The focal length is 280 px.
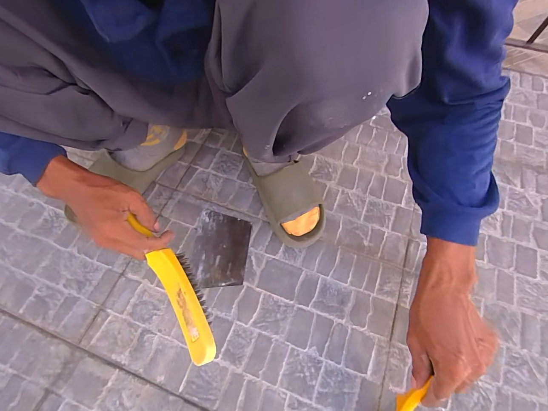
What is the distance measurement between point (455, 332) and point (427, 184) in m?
0.16

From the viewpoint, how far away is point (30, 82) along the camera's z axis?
241 millimetres

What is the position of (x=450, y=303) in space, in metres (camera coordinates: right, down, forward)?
(0.191, 0.107, 0.303)

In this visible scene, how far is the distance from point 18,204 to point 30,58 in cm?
45.1

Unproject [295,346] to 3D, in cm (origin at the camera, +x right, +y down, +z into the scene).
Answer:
(3.2, 21.7, 43.2)

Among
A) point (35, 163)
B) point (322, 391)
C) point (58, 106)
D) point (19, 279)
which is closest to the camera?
point (58, 106)

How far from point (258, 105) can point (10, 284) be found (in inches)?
21.97

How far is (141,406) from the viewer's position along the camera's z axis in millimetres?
397

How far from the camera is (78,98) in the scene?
0.29 meters

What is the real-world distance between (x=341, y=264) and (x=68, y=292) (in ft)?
1.52

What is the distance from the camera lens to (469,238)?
0.31 m

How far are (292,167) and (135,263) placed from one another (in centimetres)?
32.1

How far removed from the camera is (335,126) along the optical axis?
190 millimetres

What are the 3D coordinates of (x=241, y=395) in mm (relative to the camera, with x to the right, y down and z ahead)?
(-46, 272, 403)

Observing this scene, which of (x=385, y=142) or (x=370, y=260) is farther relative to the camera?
(x=385, y=142)

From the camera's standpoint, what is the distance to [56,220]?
1.756 feet

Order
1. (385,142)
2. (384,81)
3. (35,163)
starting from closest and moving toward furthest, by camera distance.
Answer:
(384,81)
(35,163)
(385,142)

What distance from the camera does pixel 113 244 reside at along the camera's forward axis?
1.102ft

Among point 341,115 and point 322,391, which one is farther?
point 322,391

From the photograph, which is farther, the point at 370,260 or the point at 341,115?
the point at 370,260

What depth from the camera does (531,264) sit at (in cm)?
48.6

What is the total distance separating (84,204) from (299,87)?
0.30 m

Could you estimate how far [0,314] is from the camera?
0.45m
